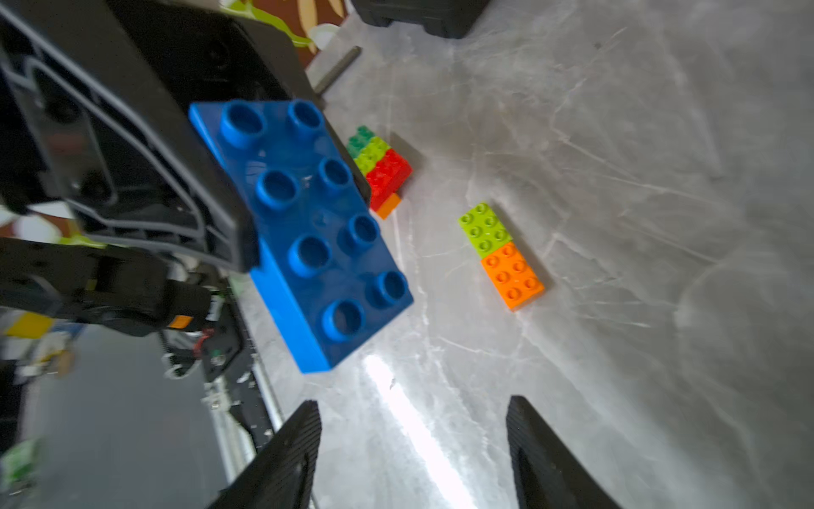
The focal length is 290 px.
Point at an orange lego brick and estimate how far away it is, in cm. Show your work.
Location: (518, 285)
Opposite edges: (497, 251), (529, 302)
Size in pixels = sqrt((529 - 497)^2 + (302 - 251)^2) = 60 px
True size ≈ 4.9 cm
Depth = focal length * true size / size in pixels = 290 * 4.9 / 60 = 23.7 cm
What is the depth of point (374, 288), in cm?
7.5
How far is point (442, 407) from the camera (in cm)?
25.4
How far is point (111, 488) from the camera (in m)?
0.42
